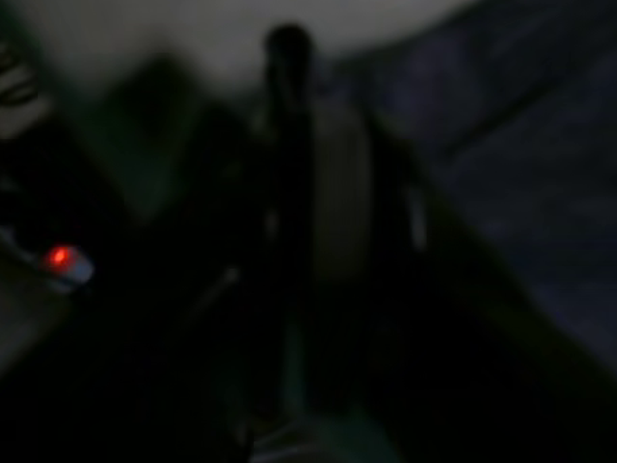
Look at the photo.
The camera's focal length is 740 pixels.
camera range to the spot at (239, 8): 0.13 m
camera proximity the spot at (60, 37) vs the spot at (409, 43): the spot at (60, 37)
depth of the spot at (178, 118): 0.13 m
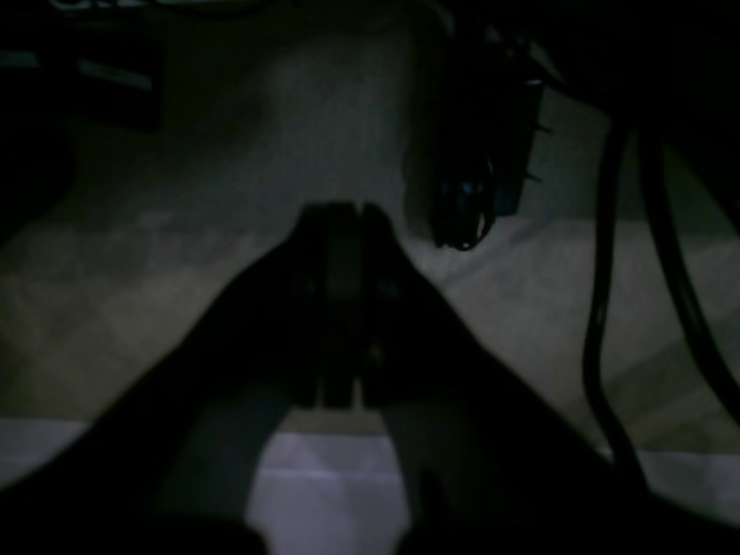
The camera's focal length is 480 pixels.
camera range to the spot at (432, 127): 0.67 m
camera proximity the spot at (248, 144) vs the spot at (309, 493): the spot at (248, 144)
depth of the spot at (520, 304): 0.86 m
